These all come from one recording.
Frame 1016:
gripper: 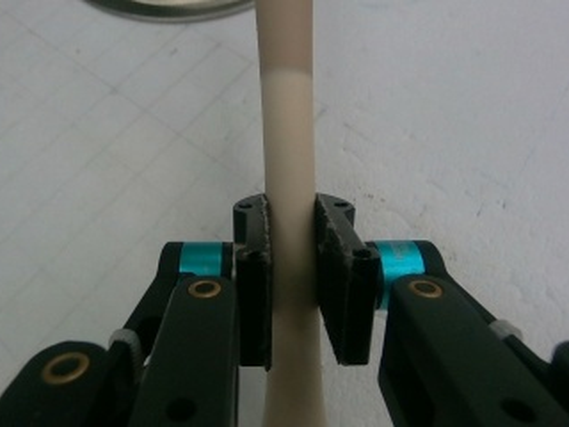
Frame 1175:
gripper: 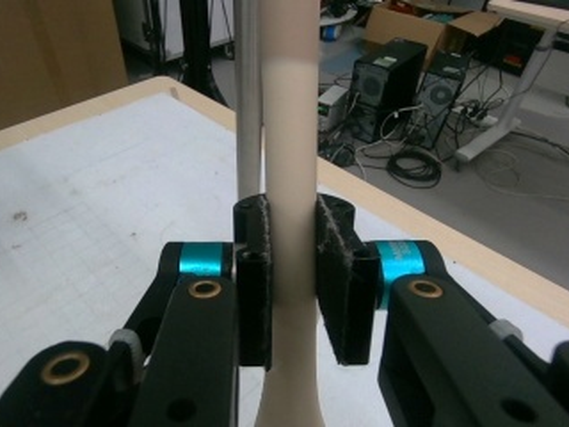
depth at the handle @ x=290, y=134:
95 mm
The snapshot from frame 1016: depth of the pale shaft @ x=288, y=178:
99 mm
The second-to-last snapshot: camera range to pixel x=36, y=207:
137 mm
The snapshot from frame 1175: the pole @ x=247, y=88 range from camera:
244 mm
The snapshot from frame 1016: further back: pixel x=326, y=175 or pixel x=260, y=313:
pixel x=326, y=175
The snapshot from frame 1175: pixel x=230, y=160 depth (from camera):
585 mm
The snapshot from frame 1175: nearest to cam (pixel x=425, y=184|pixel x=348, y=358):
pixel x=348, y=358
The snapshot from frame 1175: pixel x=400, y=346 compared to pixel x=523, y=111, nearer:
pixel x=400, y=346
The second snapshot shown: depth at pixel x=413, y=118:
1757 mm
